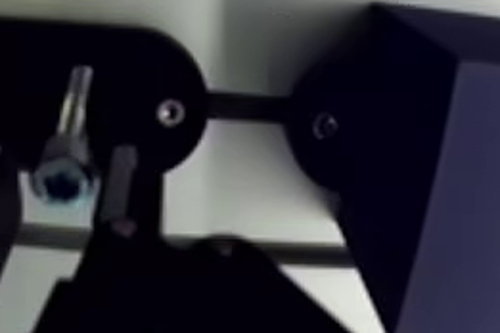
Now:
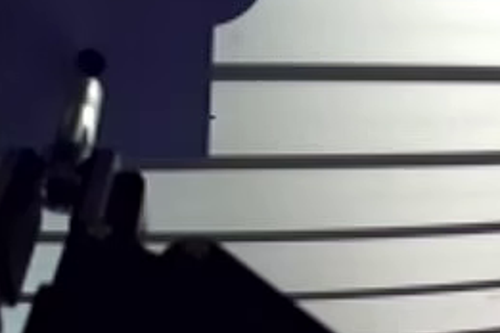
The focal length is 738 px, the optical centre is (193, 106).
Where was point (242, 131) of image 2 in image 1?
out of view
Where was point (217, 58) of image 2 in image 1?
out of view
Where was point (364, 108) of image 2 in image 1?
out of view
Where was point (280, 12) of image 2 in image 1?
out of view
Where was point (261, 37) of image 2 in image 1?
out of view
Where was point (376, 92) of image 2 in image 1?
out of view
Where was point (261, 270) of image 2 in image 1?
out of view
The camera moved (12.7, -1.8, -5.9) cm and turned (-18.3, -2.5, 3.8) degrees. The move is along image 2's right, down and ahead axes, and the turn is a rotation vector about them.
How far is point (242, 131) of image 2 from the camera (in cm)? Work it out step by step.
Same point in image 1: out of view, so can't triangulate
Depth ~ 32.6 cm
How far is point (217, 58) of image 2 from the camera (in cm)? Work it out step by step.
Same point in image 1: out of view, so can't triangulate
Depth ~ 30.3 cm
